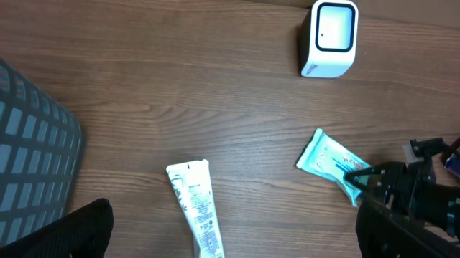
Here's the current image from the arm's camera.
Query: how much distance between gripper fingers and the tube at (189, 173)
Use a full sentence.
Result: The gap from the gripper tips to the tube at (189, 173) is around 0.300 metres.
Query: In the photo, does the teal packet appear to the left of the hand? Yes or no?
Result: no
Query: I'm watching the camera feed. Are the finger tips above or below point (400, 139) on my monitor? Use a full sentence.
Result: The finger tips appear below point (400, 139) in the photo.
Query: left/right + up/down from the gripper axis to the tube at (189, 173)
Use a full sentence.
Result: The alignment correction needed for the tube at (189, 173) in gripper coordinates is 0.069 metres to the left and 0.162 metres down.
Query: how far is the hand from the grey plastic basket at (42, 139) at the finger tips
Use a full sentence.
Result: Measured from the fingertips, the grey plastic basket is 0.278 metres away.
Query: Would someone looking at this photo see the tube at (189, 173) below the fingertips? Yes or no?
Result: No.
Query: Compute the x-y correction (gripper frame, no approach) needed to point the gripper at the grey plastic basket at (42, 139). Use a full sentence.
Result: The sideways and vertical offset from the gripper's axis to the grey plastic basket at (42, 139) is 0.218 metres to the left and 0.055 metres down.
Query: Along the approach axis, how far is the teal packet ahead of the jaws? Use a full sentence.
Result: The approach-axis offset between the TCP and the teal packet is 0.287 metres.
